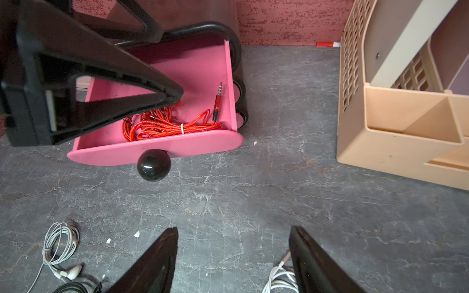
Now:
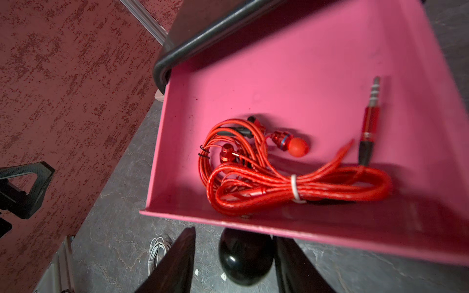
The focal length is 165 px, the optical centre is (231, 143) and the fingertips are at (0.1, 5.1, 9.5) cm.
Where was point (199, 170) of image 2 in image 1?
[124, 132]
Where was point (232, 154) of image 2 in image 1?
[151, 118]
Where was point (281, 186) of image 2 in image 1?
[175, 129]
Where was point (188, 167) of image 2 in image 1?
[111, 132]
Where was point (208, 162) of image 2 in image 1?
[130, 125]
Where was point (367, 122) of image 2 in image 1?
[217, 102]
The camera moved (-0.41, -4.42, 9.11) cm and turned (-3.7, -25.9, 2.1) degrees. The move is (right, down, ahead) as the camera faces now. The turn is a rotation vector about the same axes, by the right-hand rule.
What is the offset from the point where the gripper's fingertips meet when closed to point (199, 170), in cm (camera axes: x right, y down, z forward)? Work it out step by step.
Match in image 1: (124, 132)
Lens distortion: small
Corrected for the turn = (124, 132) rotated by (3.7, 25.9, -2.1) degrees = (210, 126)
Parallax in y = 126 - 170 = -44 px
Pixels from centre = 126 - 143 = -17 px
Depth = (focal length * move down - pixels from centre * move ahead) / parallax = (165 * (-4.42) - (-17) * 9.11) / (-44) = (-729.3 - (-154.87)) / (-44) = -574.43 / (-44) = 13.1 cm
Right of the camera = (x - centre x) * depth / focal length = (199 - 231) * 13.1 / 165 = -2.5 cm
Down from the camera = (y - centre y) * depth / focal length = (170 - 143) * 13.1 / 165 = 2.1 cm
Offset = (right, down, depth) - fingertips = (-2.5, 2.1, 13.1) - (0.1, 5.1, 9.5) = (-2.6, -3.0, 3.6) cm
Between the fingers? no
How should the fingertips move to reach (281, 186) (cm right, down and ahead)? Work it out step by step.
Match in image 1: (175, 129)
Lens distortion: small, but non-square pixels can throw off triangulation
Estimated depth ≈ 8.6 cm
Right of the camera = (x - centre x) * depth / focal length = (281 - 231) * 8.6 / 165 = 2.6 cm
Down from the camera = (y - centre y) * depth / focal length = (186 - 143) * 8.6 / 165 = 2.2 cm
Offset = (right, down, depth) - fingertips = (2.6, 2.2, 8.6) - (0.1, 5.1, 9.5) = (2.5, -2.9, -0.9) cm
Between the fingers? no
